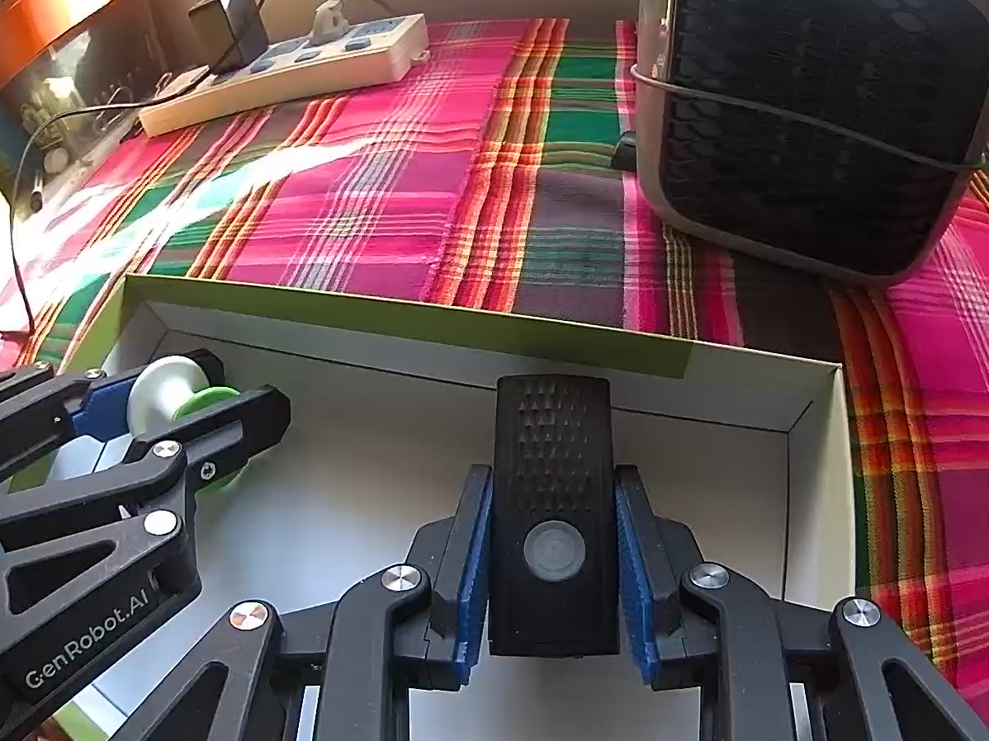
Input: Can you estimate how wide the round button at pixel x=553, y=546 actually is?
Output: 0.013 m
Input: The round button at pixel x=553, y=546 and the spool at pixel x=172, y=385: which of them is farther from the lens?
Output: the spool
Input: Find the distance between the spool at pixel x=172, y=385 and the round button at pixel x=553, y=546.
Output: 0.121 m
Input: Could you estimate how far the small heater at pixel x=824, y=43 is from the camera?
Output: 0.101 m
